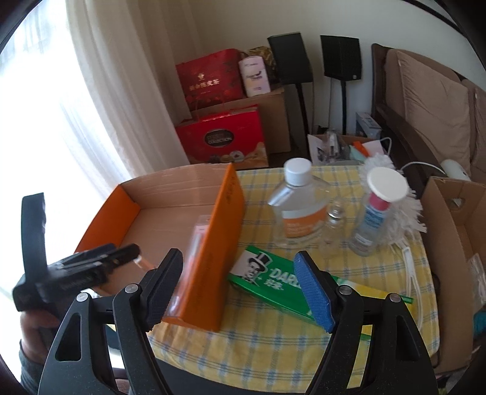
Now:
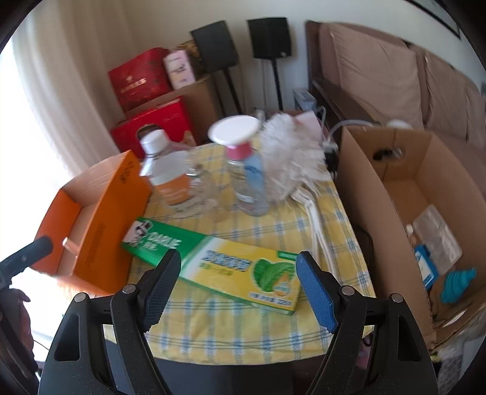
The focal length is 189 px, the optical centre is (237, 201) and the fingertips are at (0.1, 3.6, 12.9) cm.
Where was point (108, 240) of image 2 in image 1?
[215, 272]
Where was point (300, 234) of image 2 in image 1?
[397, 276]
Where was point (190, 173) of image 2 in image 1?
[333, 215]
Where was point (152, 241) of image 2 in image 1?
[275, 279]
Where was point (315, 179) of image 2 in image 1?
[416, 229]
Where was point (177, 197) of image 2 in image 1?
[300, 232]
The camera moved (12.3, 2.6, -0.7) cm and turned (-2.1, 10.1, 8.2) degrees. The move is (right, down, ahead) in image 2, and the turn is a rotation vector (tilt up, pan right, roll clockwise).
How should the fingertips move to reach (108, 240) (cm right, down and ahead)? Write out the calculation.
Match in image 1: (215, 272)
Lens distortion: too large to triangulate
Depth by eye ≈ 19.8 cm
Right of the camera ≈ -16.6 cm
Down from the camera ≈ 5.0 cm
From the fingertips = (right, down, depth) - fingertips = (-16.6, 5.0, 19.8) - (0.1, 3.6, 12.9) = (-16.7, 1.4, 6.9) cm
Would the fingertips close on that exact spot? no
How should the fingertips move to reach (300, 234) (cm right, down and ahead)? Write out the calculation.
Match in image 1: (397, 276)
Lens distortion: too large to triangulate
Depth by eye ≈ 22.3 cm
Right of the camera ≈ 7.8 cm
Down from the camera ≈ 4.1 cm
From the fingertips = (right, down, depth) - fingertips = (7.8, 4.1, 22.3) - (0.1, 3.6, 12.9) = (7.7, 0.5, 9.4) cm
Would the fingertips close on that exact spot? no
